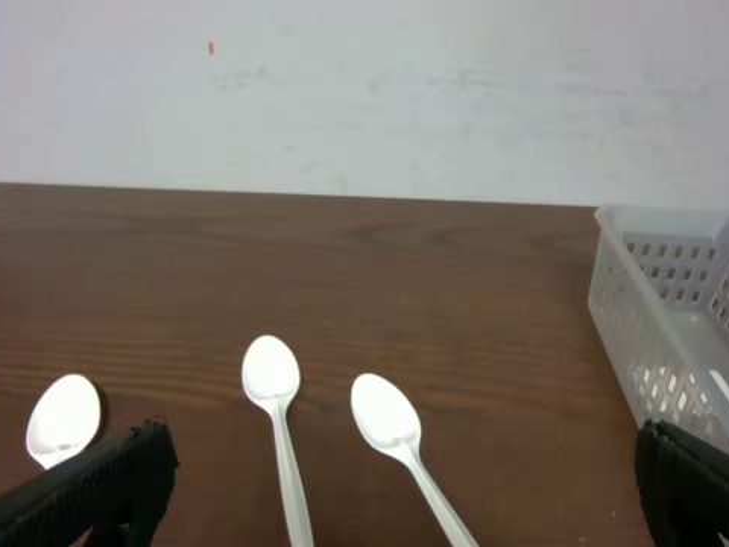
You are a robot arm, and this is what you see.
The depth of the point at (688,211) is 37 cm.
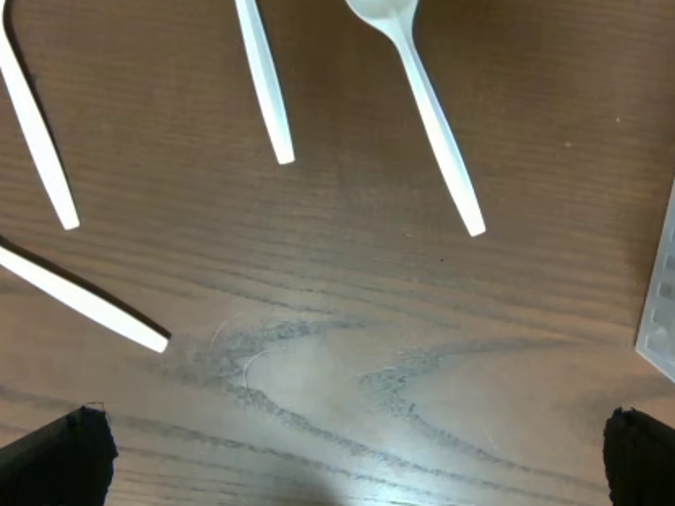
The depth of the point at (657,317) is 25 cm.
